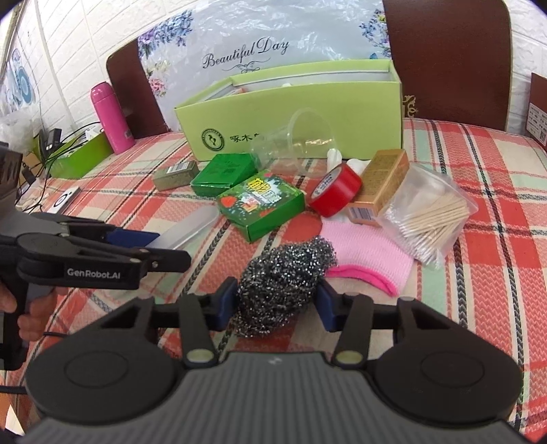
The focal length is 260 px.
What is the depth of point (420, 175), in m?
0.19
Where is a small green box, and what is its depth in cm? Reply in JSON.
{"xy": [261, 204], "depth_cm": 21.8}
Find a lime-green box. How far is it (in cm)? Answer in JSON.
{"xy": [356, 94], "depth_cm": 21.1}
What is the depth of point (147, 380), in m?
0.04
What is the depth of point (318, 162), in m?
0.28
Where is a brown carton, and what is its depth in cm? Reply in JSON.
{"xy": [382, 178], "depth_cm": 19.0}
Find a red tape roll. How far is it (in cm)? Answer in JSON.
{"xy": [338, 187], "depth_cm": 18.7}
